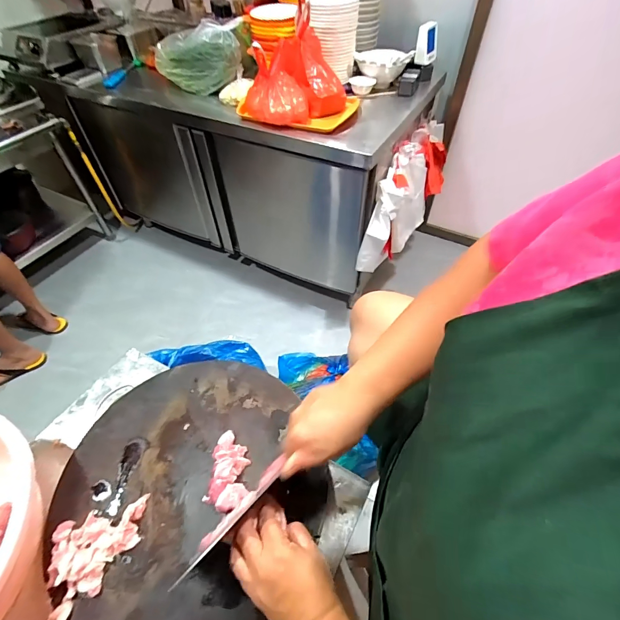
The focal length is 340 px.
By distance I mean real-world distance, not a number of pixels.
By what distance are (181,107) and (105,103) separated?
32.6 centimetres

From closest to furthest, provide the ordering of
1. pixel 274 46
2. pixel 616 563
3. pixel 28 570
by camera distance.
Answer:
pixel 616 563 < pixel 28 570 < pixel 274 46

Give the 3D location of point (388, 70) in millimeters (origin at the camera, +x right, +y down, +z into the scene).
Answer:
(270, -826, 1174)

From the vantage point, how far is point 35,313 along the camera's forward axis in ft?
4.819

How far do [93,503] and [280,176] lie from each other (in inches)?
41.54

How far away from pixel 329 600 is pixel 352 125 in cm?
112.8

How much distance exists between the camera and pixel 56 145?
152.5cm

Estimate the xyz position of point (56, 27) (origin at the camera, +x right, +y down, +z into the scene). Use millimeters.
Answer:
(-1190, -1327, 1603)

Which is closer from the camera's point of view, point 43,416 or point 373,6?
point 373,6

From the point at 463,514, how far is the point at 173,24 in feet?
5.981

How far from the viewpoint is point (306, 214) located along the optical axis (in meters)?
1.283

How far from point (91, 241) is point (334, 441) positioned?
204.4 centimetres

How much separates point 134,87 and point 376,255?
1.198 m

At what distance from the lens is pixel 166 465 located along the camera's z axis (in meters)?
0.458

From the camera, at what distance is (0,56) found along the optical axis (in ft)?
4.612

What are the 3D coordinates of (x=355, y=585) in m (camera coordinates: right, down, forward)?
(0.124, 0.762, 0.943)

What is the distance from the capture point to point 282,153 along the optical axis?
3.616 feet

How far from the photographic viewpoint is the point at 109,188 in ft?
5.758

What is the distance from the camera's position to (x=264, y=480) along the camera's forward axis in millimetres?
406

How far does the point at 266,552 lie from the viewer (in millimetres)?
341

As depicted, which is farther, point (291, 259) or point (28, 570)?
point (291, 259)

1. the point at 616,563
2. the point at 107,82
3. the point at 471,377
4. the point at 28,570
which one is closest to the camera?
the point at 616,563
